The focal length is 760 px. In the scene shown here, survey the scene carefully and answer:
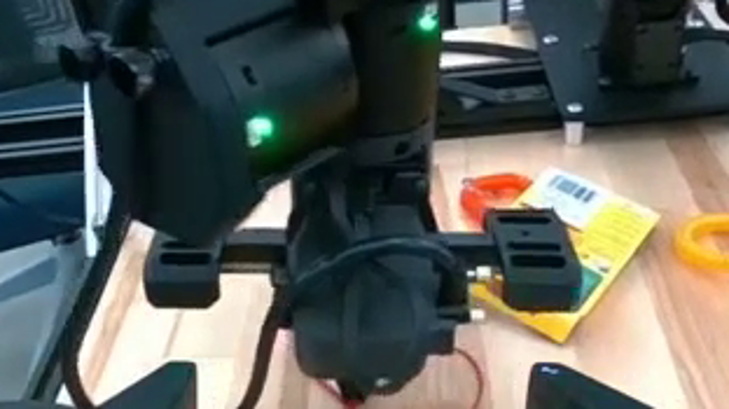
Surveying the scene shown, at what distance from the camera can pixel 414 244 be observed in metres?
0.273

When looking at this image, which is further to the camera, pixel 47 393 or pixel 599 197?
pixel 599 197

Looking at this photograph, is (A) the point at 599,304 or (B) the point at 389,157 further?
(A) the point at 599,304

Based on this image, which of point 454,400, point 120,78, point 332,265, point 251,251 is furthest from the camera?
point 454,400

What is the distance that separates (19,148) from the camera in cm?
59.4

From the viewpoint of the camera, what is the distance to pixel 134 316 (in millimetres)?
443

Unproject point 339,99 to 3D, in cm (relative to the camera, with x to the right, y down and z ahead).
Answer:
(-0.8, -3.2, 23.6)

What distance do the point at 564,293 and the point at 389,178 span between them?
0.088 m

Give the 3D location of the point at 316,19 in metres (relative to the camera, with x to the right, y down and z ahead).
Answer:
(-0.015, -0.054, 0.227)

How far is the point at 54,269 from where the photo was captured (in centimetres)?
161.8

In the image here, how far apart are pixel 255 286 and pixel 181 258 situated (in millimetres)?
133

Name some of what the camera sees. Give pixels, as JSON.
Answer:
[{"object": "crayon box", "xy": [568, 230]}, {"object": "orange band", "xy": [727, 241]}]

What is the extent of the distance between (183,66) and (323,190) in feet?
0.323

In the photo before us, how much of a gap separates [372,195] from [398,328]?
53 millimetres

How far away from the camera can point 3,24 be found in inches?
58.77

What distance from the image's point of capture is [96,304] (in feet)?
1.528

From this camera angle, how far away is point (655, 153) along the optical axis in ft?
1.703

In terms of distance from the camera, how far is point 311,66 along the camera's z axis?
22.4 cm
